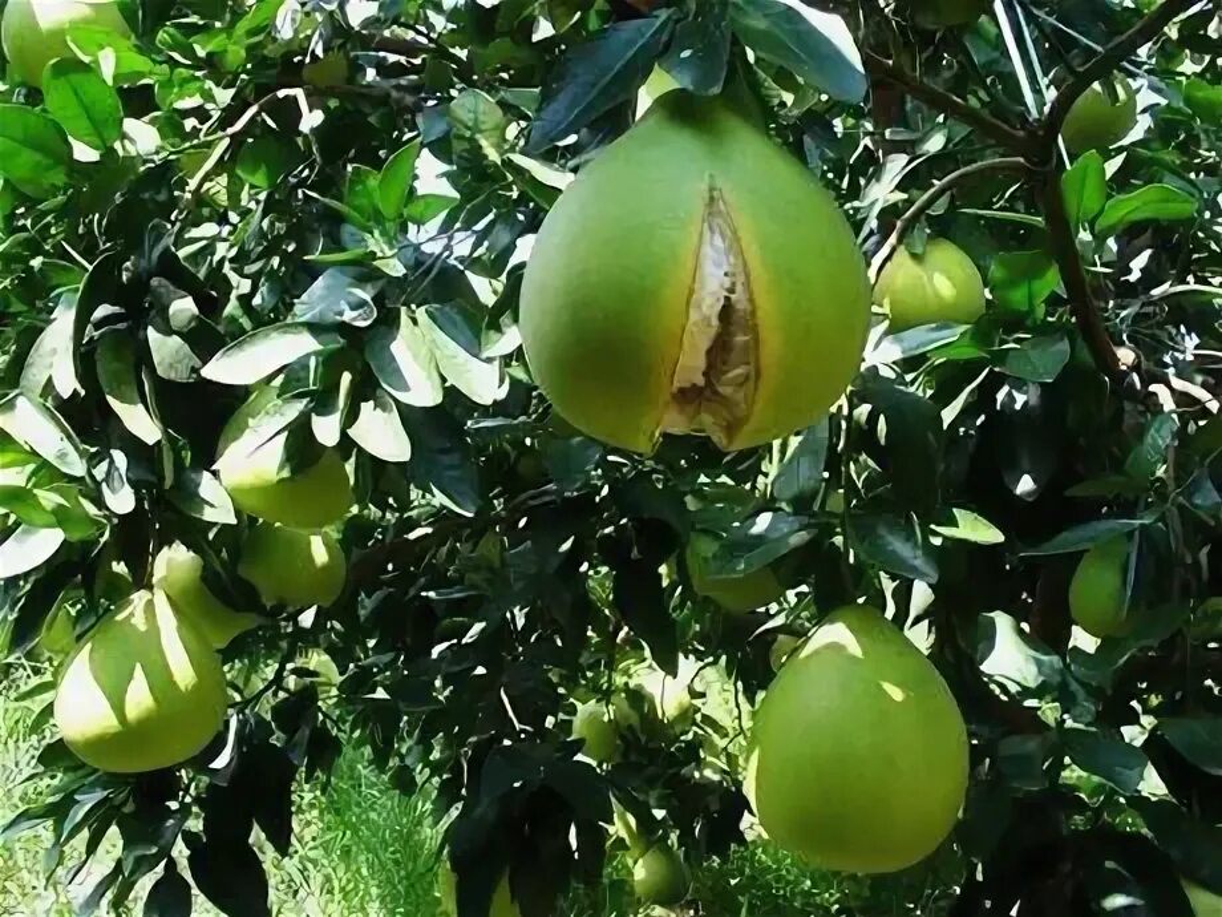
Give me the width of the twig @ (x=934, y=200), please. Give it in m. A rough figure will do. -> Looks like 0.01 m.
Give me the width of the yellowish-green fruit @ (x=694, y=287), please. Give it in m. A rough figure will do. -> Looks like 0.17 m.
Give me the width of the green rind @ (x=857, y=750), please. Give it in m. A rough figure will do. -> Looks like 0.13 m.
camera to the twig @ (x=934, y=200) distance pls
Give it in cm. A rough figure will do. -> The depth is 124 cm.
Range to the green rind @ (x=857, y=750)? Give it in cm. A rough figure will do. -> The green rind @ (x=857, y=750) sits about 109 cm away.
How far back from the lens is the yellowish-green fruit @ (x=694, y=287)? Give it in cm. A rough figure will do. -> Around 90 cm.
